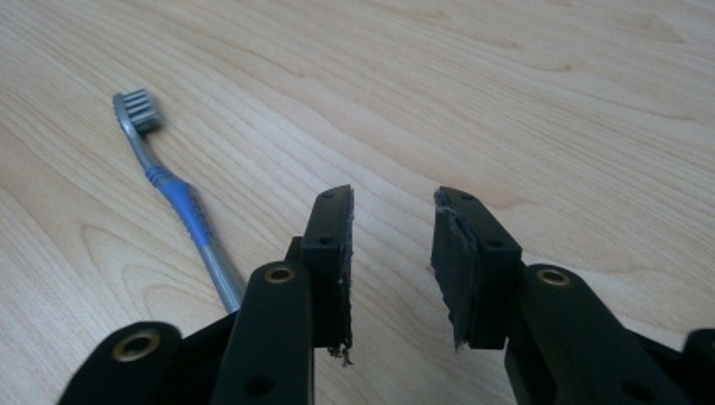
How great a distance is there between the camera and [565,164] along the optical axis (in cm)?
17.7

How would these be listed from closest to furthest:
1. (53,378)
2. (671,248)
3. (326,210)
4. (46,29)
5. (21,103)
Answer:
(326,210), (53,378), (671,248), (21,103), (46,29)

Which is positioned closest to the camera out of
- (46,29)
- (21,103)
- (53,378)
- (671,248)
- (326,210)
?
(326,210)

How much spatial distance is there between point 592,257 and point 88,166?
0.23 m

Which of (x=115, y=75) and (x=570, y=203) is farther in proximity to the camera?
(x=115, y=75)

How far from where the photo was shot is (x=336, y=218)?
86mm

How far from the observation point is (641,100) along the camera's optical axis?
7.75 inches

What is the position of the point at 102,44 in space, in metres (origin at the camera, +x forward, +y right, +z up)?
(0.219, -0.154, 0.095)

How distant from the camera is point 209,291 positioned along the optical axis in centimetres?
14.6

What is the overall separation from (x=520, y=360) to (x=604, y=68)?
0.687 feet

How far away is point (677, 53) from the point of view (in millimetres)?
215

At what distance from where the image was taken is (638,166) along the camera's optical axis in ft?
0.58

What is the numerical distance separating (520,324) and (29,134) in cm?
23.7

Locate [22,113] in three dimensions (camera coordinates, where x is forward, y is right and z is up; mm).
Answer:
(192, -177, 47)

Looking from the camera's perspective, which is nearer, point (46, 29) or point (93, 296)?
point (93, 296)

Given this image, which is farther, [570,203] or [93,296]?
[570,203]

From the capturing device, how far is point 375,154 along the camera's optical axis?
180 millimetres

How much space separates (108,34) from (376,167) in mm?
190

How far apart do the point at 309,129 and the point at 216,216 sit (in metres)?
0.06

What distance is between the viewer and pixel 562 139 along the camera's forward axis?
184 mm

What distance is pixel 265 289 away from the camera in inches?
2.65

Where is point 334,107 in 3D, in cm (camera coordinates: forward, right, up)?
(19.4, -1.2, 5.0)

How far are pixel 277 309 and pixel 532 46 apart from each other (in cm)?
22.6
